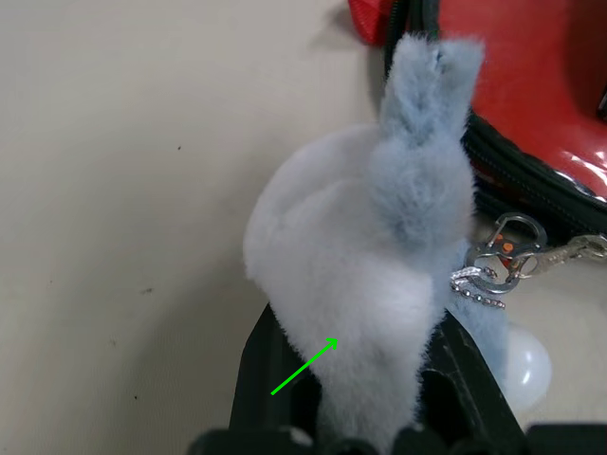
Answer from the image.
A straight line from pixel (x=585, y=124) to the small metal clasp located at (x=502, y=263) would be 2 inches long.
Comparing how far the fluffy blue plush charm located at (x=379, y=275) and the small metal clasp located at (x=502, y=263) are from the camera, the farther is the small metal clasp.
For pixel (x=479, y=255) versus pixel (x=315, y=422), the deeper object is pixel (x=479, y=255).
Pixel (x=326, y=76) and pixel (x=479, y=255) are 3 inches apart.
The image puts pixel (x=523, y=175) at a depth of 4 inches.
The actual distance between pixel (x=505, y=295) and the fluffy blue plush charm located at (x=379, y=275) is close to 3 inches.
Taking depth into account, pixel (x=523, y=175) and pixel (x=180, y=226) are 4 inches apart.
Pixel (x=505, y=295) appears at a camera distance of 4 inches.
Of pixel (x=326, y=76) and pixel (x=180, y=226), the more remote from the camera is pixel (x=326, y=76).
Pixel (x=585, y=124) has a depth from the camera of 5 inches.
